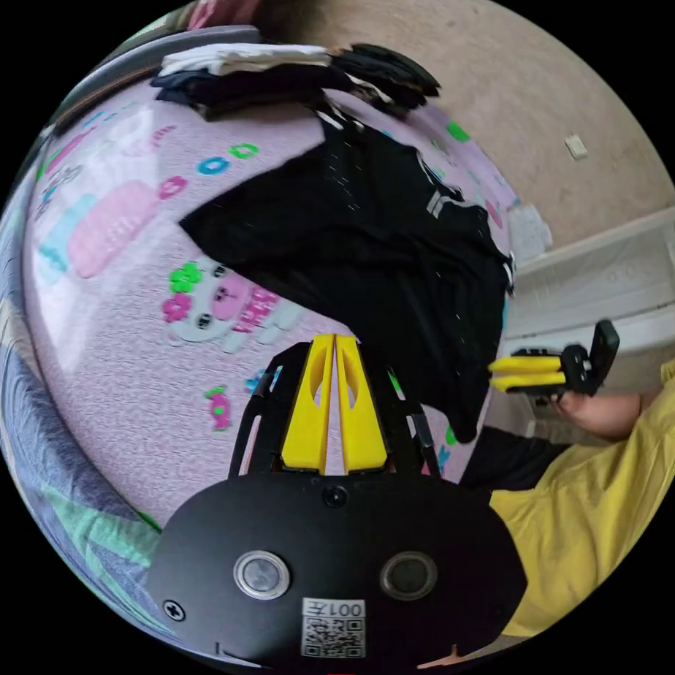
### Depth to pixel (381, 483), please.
5 cm

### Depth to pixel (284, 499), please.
4 cm

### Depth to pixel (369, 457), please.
6 cm

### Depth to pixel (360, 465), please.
6 cm

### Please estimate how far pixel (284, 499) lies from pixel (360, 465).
3 cm

